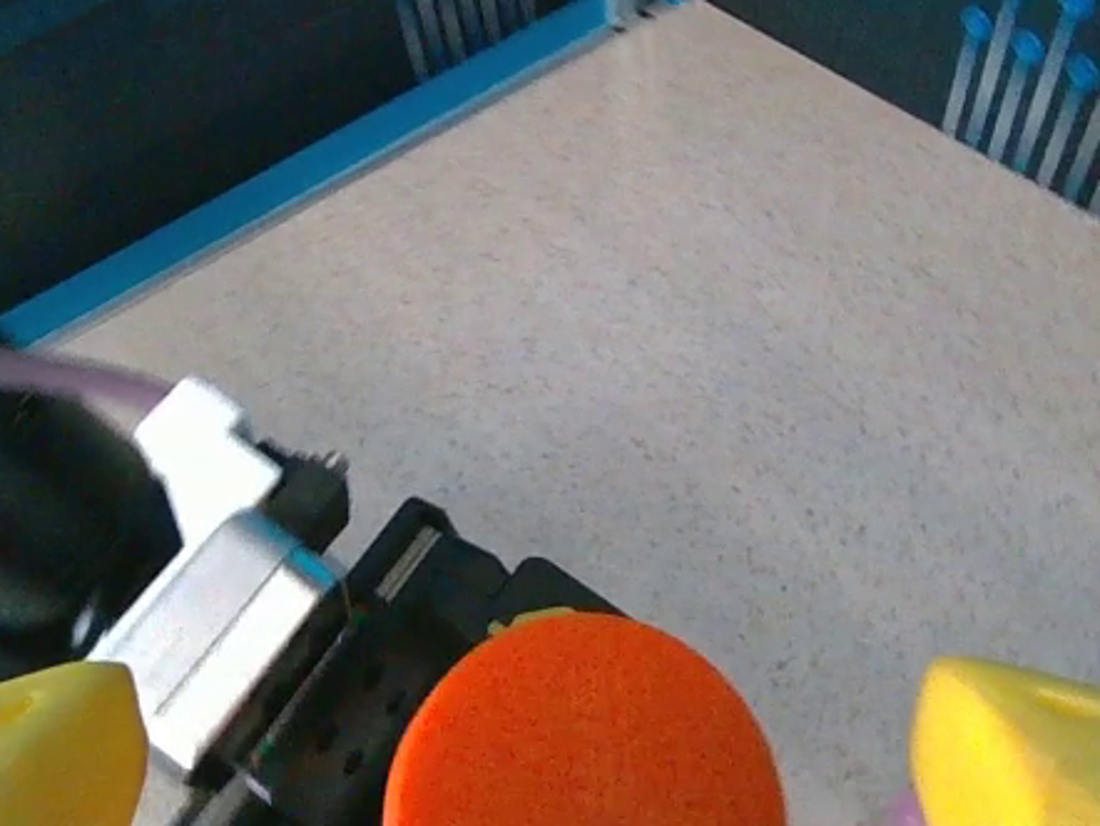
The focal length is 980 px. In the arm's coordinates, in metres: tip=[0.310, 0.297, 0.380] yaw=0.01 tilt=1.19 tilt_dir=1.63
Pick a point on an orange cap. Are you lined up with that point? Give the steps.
Orange cap: at (583, 787)
Going straight down, the gripper lands at: (564, 822)
Offset right in the picture ≈ 0.003 m
Offset up in the picture ≈ 0.005 m
Picture right, in the arm's axes = (cos(yaw), sin(yaw)) = (cos(0.01), sin(0.01)) = (1.000, 0.010)
Picture up, in the arm's axes = (-sin(yaw), cos(yaw)) = (-0.010, 1.000)
Move = offset right · picture right + offset up · picture up = 0.003 · (1.000, 0.010) + 0.005 · (-0.010, 1.000) = (0.003, 0.005) m
New position = tip + move = (0.310, 0.297) + (0.003, 0.005) = (0.313, 0.302) m
Length of the move = √(0.003² + 0.005²) = 0.006 m
Lined up (within 0.02 m)? 0.006 < 0.02, so yes
